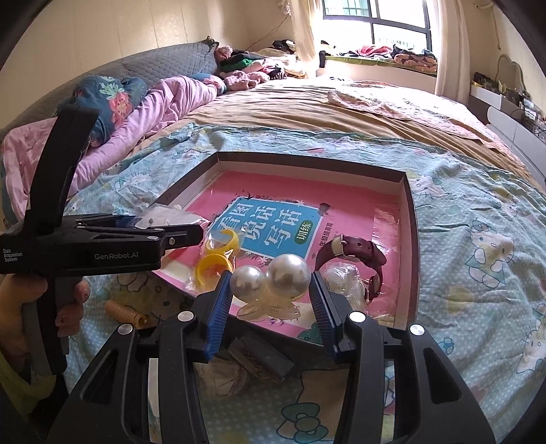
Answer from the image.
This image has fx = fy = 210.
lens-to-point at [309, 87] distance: 100 cm
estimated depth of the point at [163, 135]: 70 cm
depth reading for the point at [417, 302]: 11 cm
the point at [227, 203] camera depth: 28 cm
